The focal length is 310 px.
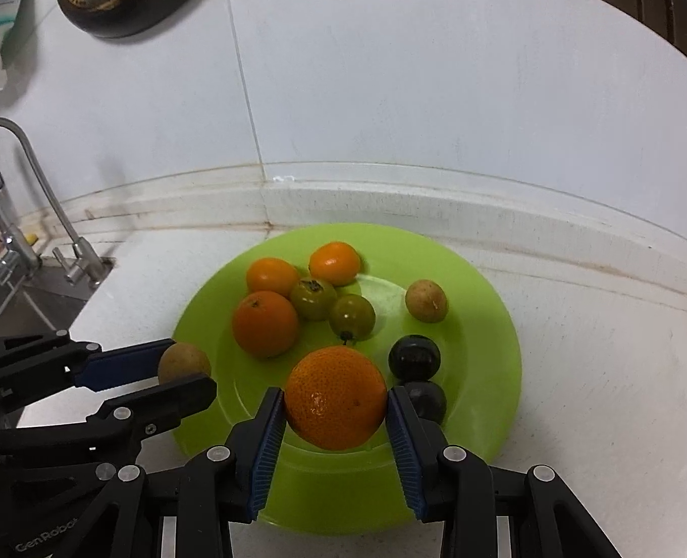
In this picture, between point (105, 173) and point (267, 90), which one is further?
point (105, 173)

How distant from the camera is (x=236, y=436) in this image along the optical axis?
0.266 feet

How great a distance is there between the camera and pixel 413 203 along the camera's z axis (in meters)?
0.248

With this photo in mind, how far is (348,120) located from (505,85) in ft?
0.409

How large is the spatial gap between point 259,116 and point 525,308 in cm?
26.1

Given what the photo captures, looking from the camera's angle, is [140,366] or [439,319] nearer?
[140,366]

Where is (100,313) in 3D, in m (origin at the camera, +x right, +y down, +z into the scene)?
(-0.238, 0.026, 0.235)

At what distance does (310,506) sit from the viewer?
0.112m

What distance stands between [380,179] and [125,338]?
0.252 m

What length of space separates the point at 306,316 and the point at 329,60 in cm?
18.7

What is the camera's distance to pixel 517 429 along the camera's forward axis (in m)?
0.142

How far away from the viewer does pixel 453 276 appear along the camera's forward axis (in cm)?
20.8

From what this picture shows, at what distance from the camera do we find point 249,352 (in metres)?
0.174

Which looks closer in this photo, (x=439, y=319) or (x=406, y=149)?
(x=439, y=319)

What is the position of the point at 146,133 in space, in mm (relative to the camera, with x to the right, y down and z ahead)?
(-204, -161, 255)

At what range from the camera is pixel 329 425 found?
0.098 metres

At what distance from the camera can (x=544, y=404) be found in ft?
0.491

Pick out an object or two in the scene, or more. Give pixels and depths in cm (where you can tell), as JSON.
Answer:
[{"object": "large orange", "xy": [336, 397], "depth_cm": 10.1}, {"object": "dark colander", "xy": [119, 0]}, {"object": "curved tap", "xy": [15, 239]}]
